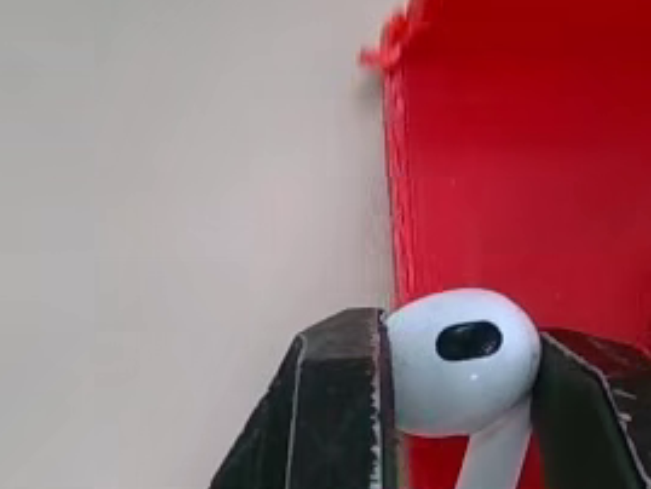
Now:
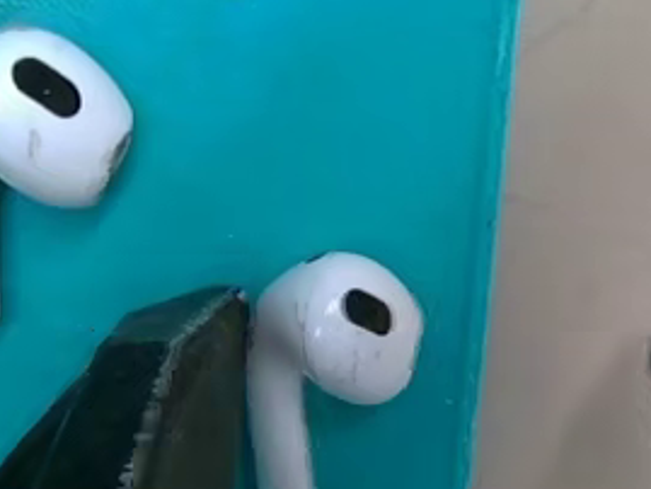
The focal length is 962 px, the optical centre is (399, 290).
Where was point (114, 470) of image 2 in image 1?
on the gripper
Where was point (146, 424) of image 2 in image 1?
on the gripper
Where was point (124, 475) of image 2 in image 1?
on the gripper
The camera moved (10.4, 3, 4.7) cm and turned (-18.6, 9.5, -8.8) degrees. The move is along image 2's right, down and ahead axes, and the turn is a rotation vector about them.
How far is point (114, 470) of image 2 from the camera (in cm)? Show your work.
In image 1: it moves with the camera, so can't triangulate
Depth by eye ~ 6.5 cm
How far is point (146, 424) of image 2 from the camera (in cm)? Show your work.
In image 1: it moves with the camera, so can't triangulate
Depth by eye ~ 7.0 cm
